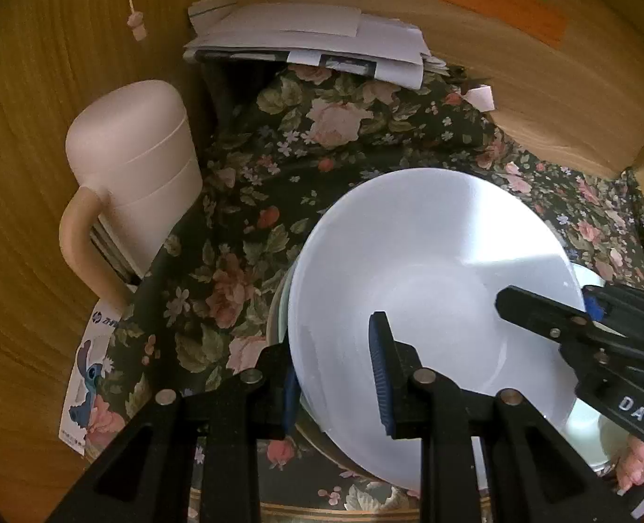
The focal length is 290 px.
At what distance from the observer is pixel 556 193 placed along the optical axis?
0.33 m

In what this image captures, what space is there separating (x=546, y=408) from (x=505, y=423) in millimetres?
84

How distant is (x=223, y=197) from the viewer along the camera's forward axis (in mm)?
220

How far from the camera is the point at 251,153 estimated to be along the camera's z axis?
10.60 inches

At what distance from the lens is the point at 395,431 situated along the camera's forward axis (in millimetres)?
65

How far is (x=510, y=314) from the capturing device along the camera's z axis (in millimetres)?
122

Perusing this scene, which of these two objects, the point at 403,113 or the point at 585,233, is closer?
the point at 403,113

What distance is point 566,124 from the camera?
0.31 m

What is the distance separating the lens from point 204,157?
0.24 meters

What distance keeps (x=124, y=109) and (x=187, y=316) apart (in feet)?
0.45

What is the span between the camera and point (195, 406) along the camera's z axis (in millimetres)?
70

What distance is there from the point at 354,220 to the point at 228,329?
13.7cm

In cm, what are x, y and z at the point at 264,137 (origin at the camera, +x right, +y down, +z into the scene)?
(-5.8, -12.1, 25.9)

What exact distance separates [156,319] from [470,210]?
0.19 m

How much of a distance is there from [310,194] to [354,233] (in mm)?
154

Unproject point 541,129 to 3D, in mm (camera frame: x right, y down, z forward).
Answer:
(365, -219, 340)

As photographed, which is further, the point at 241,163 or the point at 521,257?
the point at 241,163

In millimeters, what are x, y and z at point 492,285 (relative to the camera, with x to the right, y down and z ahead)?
(91, 14, 135)

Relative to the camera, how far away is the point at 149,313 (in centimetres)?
14.4

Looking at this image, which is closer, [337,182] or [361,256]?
[361,256]

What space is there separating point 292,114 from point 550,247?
23.5cm

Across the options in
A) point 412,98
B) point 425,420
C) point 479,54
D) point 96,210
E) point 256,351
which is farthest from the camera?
point 479,54

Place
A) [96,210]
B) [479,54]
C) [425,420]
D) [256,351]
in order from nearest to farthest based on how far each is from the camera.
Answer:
[425,420]
[96,210]
[256,351]
[479,54]
